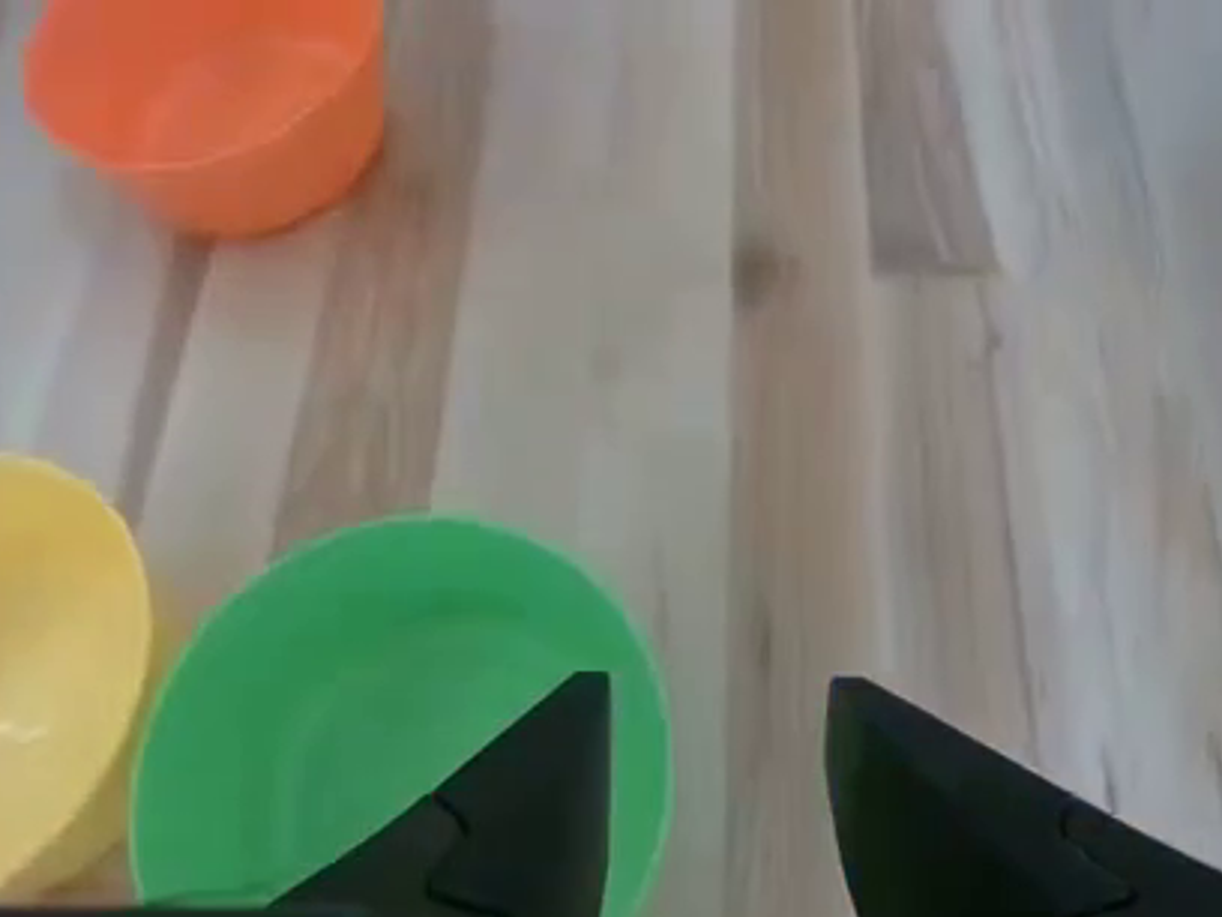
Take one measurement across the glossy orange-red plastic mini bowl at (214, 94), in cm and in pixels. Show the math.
Actual size ≈ 10.8 cm
Edges: (37, 118), (381, 118)
Size in pixels = 381 − 37 = 344 px
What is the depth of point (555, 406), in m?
0.297
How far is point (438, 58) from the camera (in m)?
0.363
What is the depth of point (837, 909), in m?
0.232
